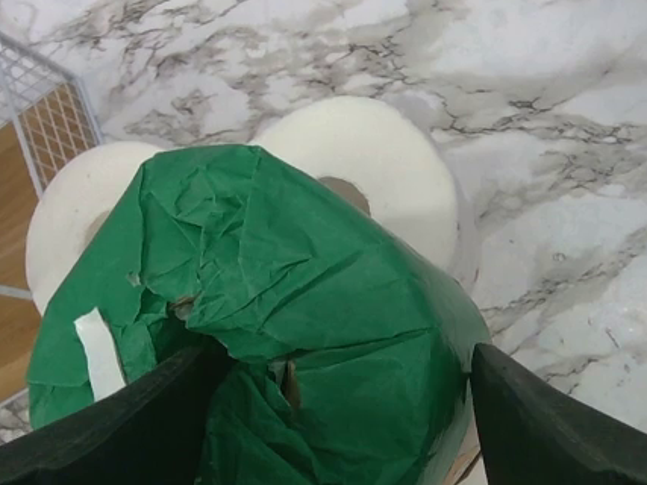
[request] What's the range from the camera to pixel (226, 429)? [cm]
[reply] about 13.0 centimeters
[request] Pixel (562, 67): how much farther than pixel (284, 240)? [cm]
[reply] about 21.3 centimeters
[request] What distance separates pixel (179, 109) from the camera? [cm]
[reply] about 43.3 centimeters
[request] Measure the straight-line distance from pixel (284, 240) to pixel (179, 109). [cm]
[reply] about 33.0 centimeters
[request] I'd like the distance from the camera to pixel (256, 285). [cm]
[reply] about 12.7 centimeters
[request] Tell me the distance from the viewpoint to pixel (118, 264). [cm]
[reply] about 15.0 centimeters
